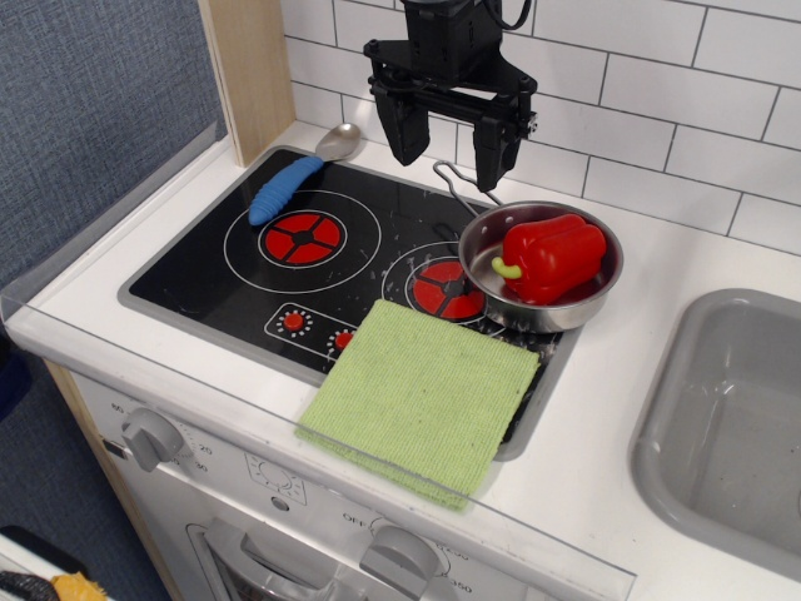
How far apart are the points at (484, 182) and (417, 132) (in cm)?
5.7
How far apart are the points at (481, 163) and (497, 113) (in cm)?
3.1
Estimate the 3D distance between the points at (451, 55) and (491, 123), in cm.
3.8
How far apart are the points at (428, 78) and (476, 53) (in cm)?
2.7
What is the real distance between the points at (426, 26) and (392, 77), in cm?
5.0
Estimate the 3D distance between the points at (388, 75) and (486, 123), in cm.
6.7
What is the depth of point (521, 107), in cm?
37.6
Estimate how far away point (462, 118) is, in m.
0.402
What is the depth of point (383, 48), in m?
0.409
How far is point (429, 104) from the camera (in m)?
0.410
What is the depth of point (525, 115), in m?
0.380
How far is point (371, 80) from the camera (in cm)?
42.5
